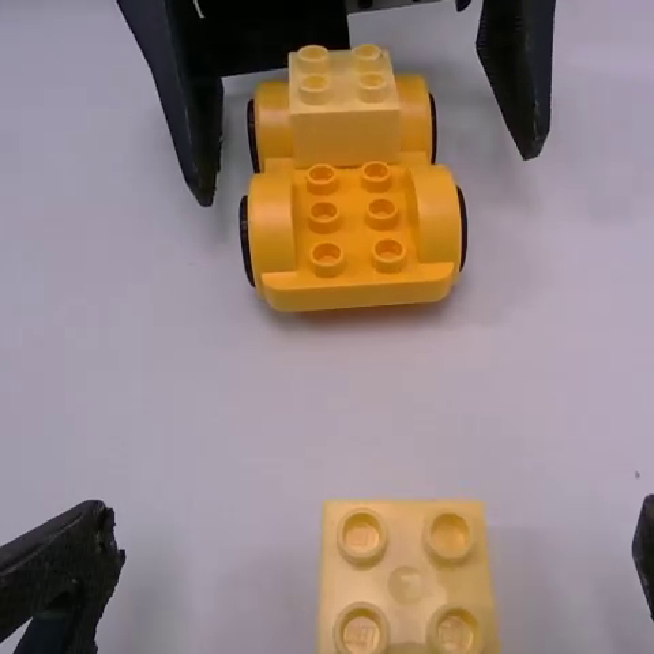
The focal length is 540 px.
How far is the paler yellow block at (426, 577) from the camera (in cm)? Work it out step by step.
Real span ≈ 3.1 cm
Opposite edges: (320, 577), (491, 577)
Apparent span = 491 - 320 = 171 px
Depth = focal length × real span / apparent span = 540 × 3.1 / 171 = 9.8 cm
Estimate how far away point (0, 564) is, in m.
0.069
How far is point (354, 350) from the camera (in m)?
0.149
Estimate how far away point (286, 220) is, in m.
0.136
